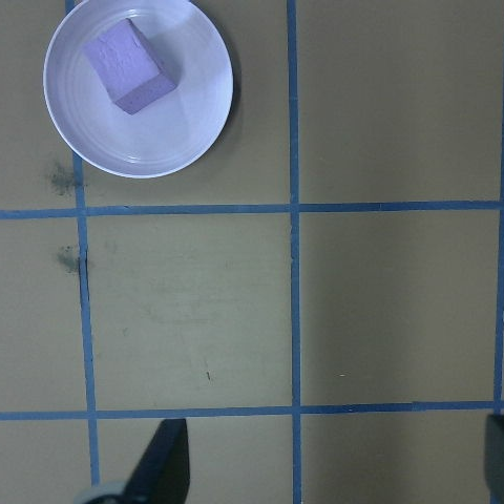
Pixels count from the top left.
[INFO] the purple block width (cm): 5.7
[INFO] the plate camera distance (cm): 53.8
